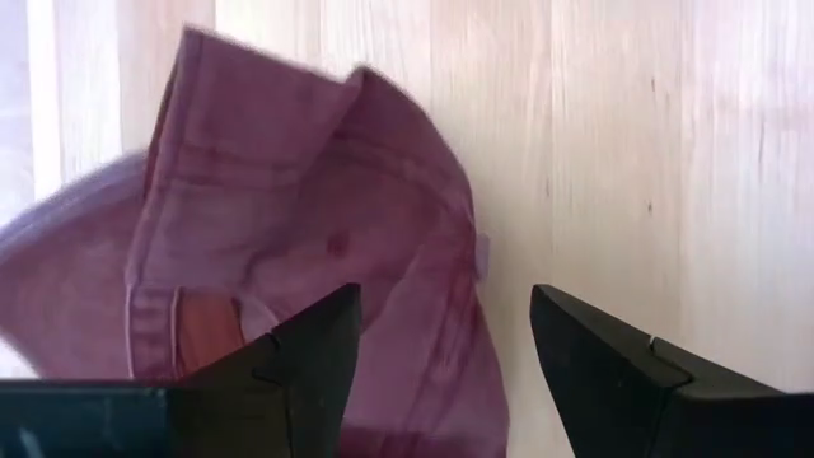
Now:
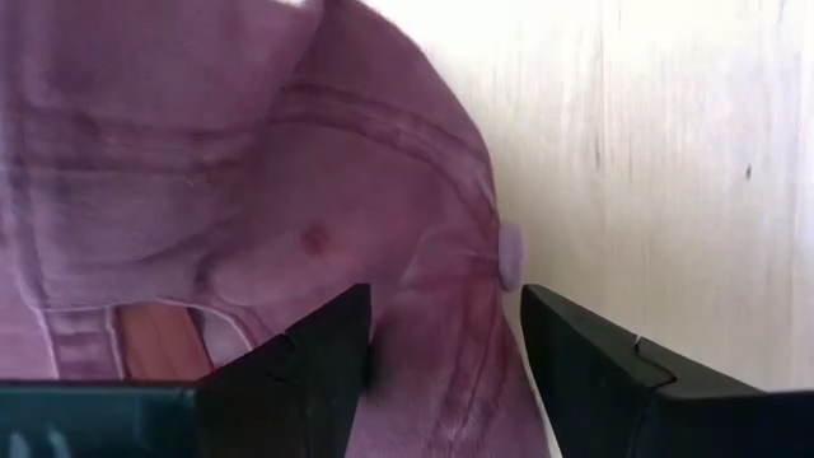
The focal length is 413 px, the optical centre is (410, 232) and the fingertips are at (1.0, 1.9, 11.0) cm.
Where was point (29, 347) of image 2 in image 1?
[110, 319]
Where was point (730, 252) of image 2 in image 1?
[639, 264]
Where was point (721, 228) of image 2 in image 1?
[633, 247]
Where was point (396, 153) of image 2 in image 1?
[403, 183]
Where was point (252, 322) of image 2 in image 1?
[281, 306]
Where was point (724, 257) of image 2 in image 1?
[635, 268]
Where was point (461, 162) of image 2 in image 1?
[450, 191]
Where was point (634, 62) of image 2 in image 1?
[572, 126]
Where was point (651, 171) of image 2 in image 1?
[585, 203]
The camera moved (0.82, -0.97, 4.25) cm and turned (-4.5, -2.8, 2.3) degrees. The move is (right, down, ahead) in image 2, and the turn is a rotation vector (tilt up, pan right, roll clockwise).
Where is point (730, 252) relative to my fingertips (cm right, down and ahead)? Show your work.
Same point in image 1: (639, 264)
Lens distortion: small
Corrected for the turn = (639, 264) rotated by (4.5, 2.8, -2.3) degrees = (666, 222)
Parallax in x = 666 - 730 = -64 px
Pixels from centre = 666 - 410 = 256 px
Depth = (focal length × move right - pixels from centre × move ahead) / parallax = (413 × 0.82 - 256 × 4.25) / (-64) = (338.66 - 1088) / (-64) = -749.34 / (-64) = 11.7 cm
Right of the camera = (x - centre x) × depth / focal length = (730 - 410) × 11.7 / 413 = 9.1 cm
Down from the camera = (y - centre y) × depth / focal length = (252 - 232) × 11.7 / 413 = 0.6 cm
Offset = (right, down, depth) - fingertips = (9.1, 0.6, 11.7) - (1.0, 1.9, 11.0) = (8.1, -1.3, 0.7) cm
Would closing now pinch that exact spot? no
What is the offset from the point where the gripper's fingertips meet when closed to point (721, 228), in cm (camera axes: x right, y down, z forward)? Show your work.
Same point in image 1: (633, 247)
Lens distortion: small
Corrected for the turn = (633, 247) rotated by (4.5, 2.8, -2.3) degrees = (660, 205)
Parallax in x = 660 - 721 = -61 px
Pixels from centre = 660 - 410 = 250 px
Depth = (focal length × move right - pixels from centre × move ahead) / parallax = (413 × 0.82 - 250 × 4.25) / (-61) = (338.66 - 1062.5) / (-61) = -723.84 / (-61) = 11.9 cm
Right of the camera = (x - centre x) × depth / focal length = (721 - 410) × 11.9 / 413 = 9.0 cm
Down from the camera = (y - centre y) × depth / focal length = (228 - 232) × 11.9 / 413 = -0.1 cm
Offset = (right, down, depth) - fingertips = (9.0, -0.1, 11.9) - (1.0, 1.9, 11.0) = (8.0, -2.0, 0.9) cm
Would closing now pinch that exact spot? no
